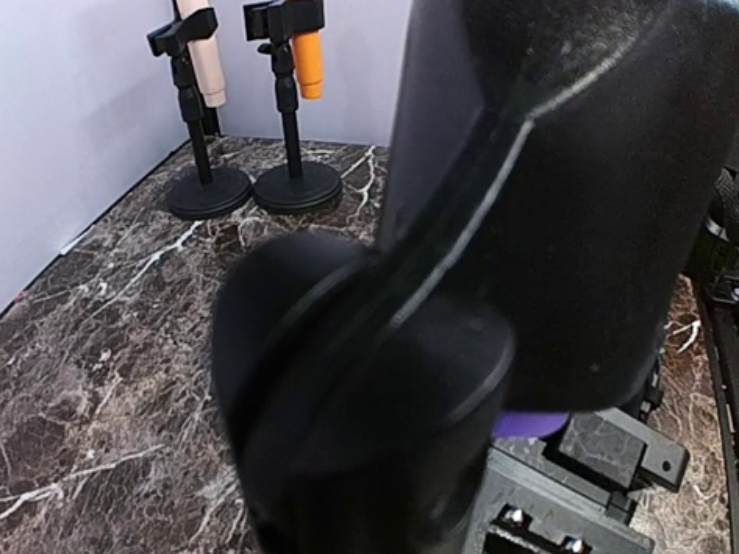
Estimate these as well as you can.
how much deeper in the frame is the spot at pixel (335, 41) than the spot at pixel (372, 543)
No need to be exact. Don't use digits.
Six hundred eighty-eight millimetres

Can you measure the spot at pixel (203, 295) to the spot at pixel (185, 41)? No need to be exact. Don't use digits.
Two hundred seventy-seven millimetres

Find the distance between the spot at pixel (572, 504) and the camera. No need to be exact. Don't use digits.
One hundred thirty millimetres

